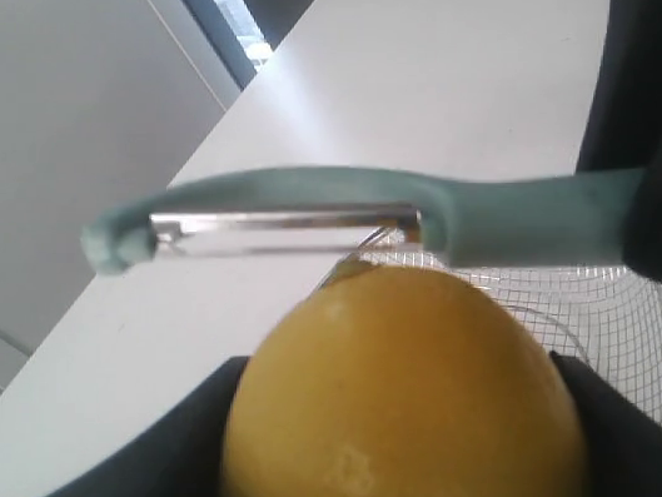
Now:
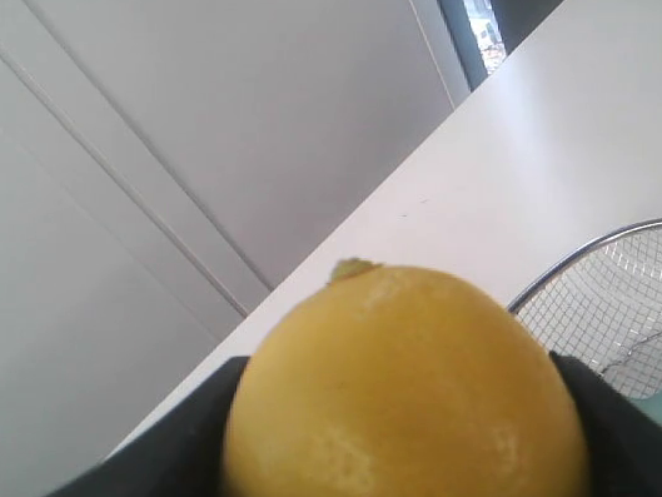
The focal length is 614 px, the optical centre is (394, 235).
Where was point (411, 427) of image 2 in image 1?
moved
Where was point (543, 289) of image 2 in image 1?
hidden
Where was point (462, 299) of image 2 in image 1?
moved
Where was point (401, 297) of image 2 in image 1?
moved
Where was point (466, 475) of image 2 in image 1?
moved
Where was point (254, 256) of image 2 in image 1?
[19, 331]
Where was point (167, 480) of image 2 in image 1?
on the gripper
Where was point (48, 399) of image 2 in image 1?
out of view
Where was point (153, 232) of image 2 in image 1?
out of view
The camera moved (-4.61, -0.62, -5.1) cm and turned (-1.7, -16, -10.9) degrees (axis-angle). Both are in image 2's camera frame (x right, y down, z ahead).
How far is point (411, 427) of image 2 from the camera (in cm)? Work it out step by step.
Match in image 1: it moved, so can't triangulate
Depth by eye ≈ 7.9 cm
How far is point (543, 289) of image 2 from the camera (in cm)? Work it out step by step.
Match in image 1: hidden, so can't triangulate
Depth by eye ≈ 40.4 cm
